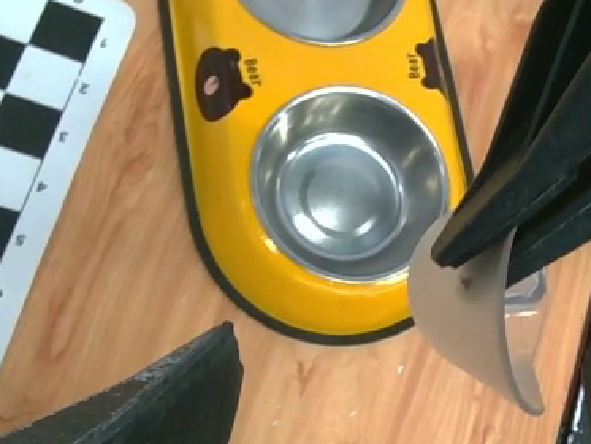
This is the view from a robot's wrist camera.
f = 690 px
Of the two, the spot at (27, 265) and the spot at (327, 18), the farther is the spot at (327, 18).
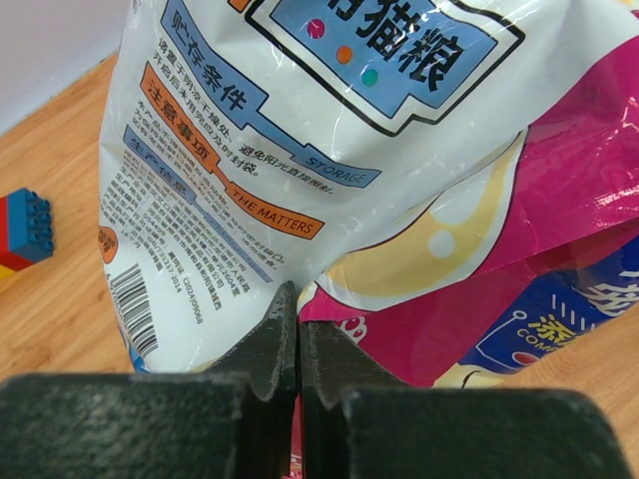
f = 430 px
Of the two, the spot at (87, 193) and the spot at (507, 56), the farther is the spot at (87, 193).
